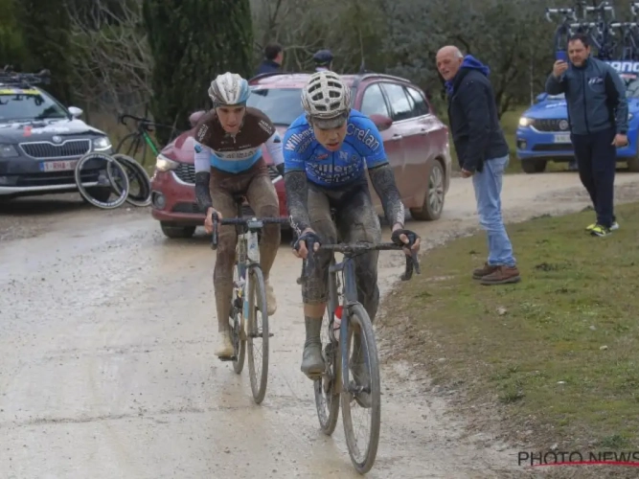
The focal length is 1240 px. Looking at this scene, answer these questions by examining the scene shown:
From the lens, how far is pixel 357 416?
20.5ft

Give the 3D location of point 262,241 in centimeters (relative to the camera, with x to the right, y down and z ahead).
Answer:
(-39, 2, 851)

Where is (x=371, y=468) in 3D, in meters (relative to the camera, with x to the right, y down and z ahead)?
(0.26, 1.13, 6.12)

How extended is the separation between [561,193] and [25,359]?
11.8 metres

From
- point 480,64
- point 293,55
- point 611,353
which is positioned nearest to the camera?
point 611,353

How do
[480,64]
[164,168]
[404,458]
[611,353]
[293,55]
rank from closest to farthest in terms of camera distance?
[404,458] → [611,353] → [480,64] → [164,168] → [293,55]

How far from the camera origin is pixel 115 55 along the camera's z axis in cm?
2953

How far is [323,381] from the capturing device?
681 centimetres

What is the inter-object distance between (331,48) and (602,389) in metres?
24.9

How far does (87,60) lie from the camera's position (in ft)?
102

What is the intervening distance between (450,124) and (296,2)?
19.5 m

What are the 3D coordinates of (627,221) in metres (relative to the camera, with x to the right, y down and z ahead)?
(3.50, -0.20, 14.18)

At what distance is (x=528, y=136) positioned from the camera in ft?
74.9

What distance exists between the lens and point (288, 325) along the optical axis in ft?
32.7

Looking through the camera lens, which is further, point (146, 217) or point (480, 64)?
point (146, 217)

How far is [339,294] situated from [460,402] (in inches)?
47.2

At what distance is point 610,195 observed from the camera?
42.2 ft

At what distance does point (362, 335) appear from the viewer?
240 inches

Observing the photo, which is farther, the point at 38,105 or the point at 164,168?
the point at 38,105

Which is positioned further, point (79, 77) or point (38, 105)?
point (79, 77)

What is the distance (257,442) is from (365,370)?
948 millimetres

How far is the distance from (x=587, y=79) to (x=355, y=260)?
6659mm

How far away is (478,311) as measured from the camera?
9.47 meters
